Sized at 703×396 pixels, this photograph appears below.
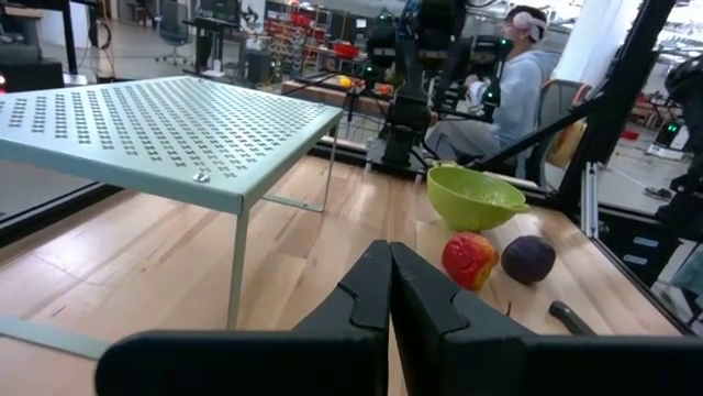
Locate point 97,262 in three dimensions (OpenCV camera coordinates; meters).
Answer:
(-0.249, 0.059, 0.341)

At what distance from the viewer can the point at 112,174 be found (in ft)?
0.642

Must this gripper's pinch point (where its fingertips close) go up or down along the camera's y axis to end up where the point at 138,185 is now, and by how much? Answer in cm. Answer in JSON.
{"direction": "up", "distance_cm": 2.8}

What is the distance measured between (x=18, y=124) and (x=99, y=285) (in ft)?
0.511

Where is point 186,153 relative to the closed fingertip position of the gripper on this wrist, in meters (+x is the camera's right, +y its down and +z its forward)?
(-0.120, -0.050, 0.121)

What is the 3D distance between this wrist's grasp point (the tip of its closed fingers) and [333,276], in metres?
0.292

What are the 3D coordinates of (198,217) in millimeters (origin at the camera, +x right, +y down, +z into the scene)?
(-198, 21, 450)

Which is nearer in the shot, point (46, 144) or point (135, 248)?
point (46, 144)

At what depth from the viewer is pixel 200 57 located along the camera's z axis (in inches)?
141.48

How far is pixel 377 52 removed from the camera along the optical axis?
0.535m

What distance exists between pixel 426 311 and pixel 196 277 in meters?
0.334

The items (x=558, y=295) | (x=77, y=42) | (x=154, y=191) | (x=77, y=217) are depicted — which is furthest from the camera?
(x=77, y=42)

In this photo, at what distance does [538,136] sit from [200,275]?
2.061 ft

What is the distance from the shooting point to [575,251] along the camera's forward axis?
0.573 meters

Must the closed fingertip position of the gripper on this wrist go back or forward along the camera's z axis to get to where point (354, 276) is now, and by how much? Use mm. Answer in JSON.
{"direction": "back", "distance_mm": 30}

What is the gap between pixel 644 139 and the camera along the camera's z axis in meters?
3.528

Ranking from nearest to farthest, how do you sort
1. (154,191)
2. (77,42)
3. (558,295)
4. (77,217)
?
(154,191), (77,217), (558,295), (77,42)

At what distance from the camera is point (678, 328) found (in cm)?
42.3

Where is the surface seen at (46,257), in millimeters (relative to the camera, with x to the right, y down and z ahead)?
(-291, 54, 332)

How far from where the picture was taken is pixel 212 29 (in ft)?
11.408

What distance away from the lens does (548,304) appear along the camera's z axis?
16.60 inches

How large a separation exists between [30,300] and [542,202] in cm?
79.5

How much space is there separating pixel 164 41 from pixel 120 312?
4.273 m

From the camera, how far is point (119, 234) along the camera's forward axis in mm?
386

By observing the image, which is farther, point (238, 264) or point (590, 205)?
point (590, 205)

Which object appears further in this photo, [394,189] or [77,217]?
[394,189]

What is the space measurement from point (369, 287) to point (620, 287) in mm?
564
